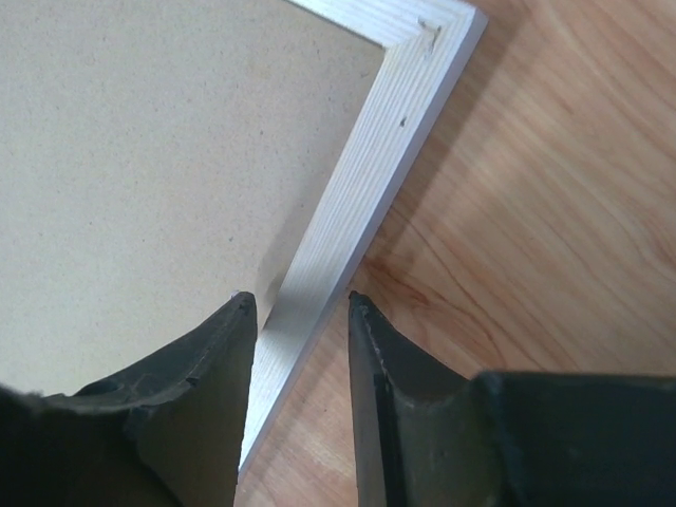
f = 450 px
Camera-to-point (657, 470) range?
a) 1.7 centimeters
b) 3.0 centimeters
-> b
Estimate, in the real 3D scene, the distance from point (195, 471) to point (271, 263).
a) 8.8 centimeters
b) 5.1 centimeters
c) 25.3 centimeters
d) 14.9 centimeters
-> a
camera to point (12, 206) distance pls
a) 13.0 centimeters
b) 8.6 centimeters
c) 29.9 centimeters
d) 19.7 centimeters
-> d
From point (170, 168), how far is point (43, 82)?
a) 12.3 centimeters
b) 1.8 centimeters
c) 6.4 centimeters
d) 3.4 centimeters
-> c
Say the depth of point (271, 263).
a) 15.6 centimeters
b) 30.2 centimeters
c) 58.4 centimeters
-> a
